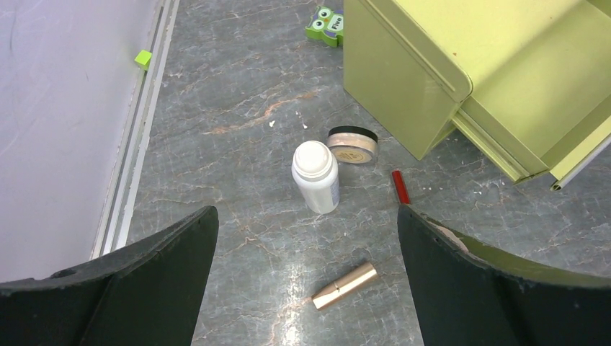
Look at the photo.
For this image, determine the depth of the white plastic bottle @ x=316, y=176.
0.266 m
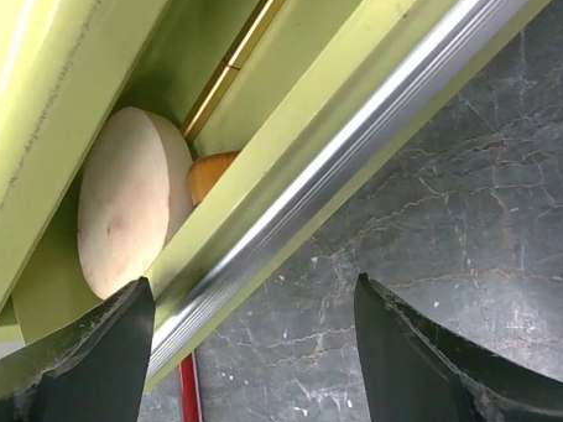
For this image, determine the depth of the gold stick @ x=238, y=50.
0.210 m
